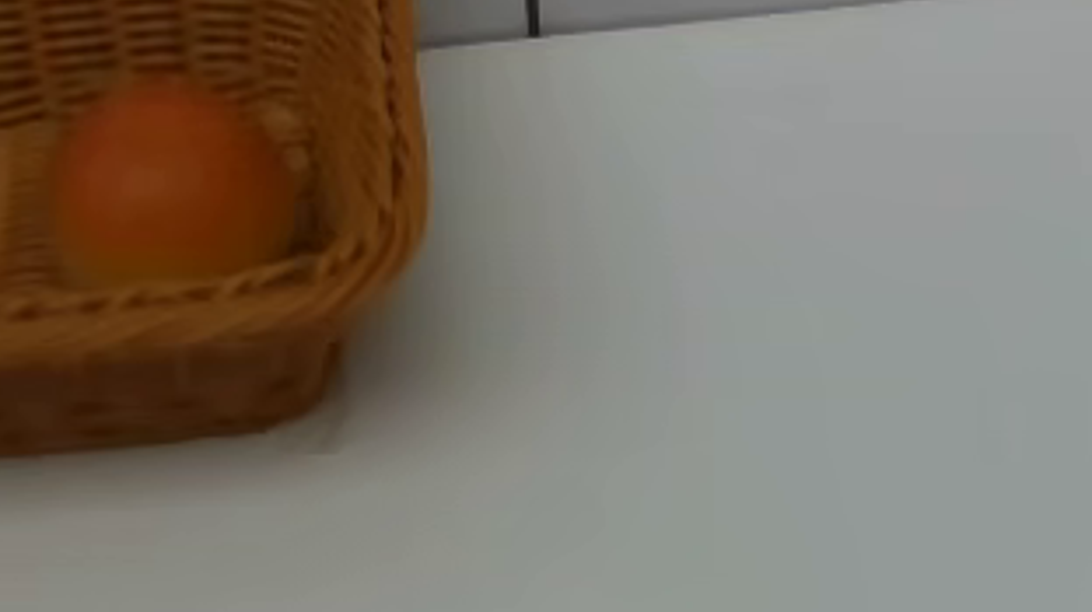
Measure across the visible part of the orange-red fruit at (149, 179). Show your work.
Actual size ≈ 6.2 cm
Edges: (55, 188), (288, 168)
Size in the image = √((288 - 55)² + (188 - 168)²) = 234 px
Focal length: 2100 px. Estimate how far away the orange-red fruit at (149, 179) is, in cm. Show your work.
Depth = focal length × actual size / size in the image = 2100 × 6.2 / 234 = 55.6 cm
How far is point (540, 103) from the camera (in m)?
0.66
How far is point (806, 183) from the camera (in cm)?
61.6
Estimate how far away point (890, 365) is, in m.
0.56
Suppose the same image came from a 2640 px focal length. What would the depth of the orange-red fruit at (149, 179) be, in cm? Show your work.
Depth = focal length × actual size / size in the image = 2640 × 6.2 / 234 = 69.9 cm
